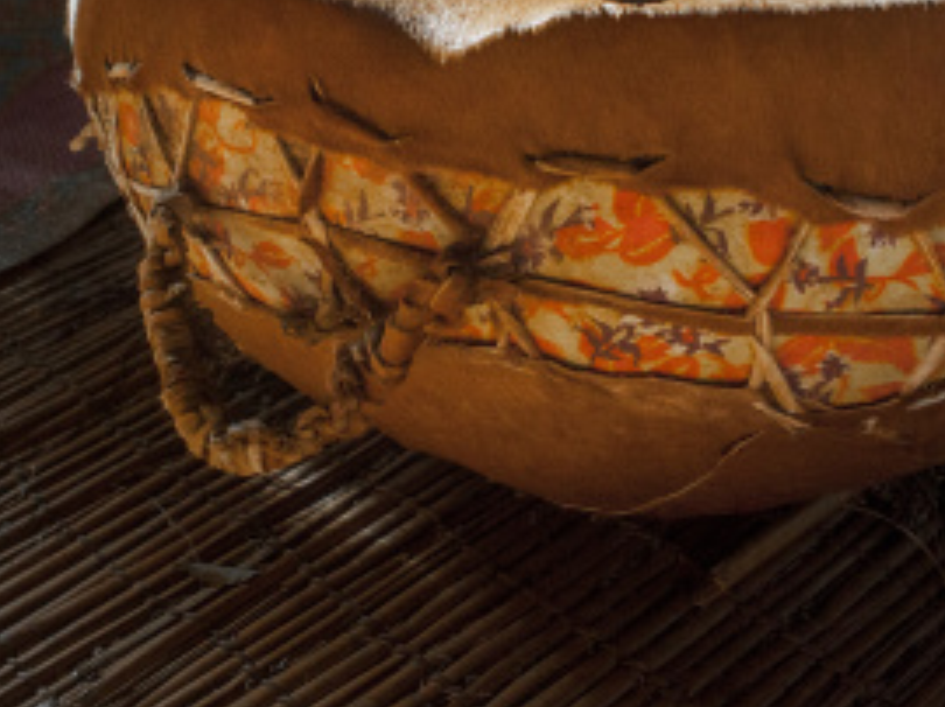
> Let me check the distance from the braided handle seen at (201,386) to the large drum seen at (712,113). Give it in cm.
That's roughly 31 cm.
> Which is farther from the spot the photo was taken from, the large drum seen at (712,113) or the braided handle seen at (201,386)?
The braided handle is deeper.
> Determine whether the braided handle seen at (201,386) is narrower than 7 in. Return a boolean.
true
